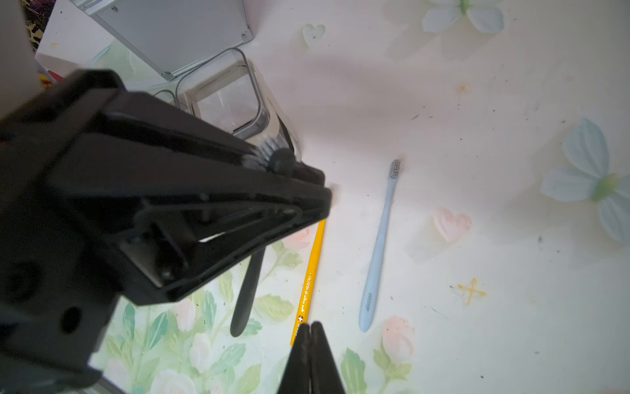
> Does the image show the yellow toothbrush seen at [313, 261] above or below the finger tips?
above
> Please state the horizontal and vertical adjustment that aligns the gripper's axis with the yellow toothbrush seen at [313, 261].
right by 0.1 inches and down by 3.5 inches
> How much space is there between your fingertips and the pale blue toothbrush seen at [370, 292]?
6.9 inches
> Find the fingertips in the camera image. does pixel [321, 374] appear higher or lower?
lower
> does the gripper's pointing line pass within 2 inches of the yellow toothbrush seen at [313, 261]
no
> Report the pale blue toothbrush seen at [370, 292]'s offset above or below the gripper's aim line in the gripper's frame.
down by 4.2 inches
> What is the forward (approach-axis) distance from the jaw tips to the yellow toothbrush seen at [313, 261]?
5.8 inches
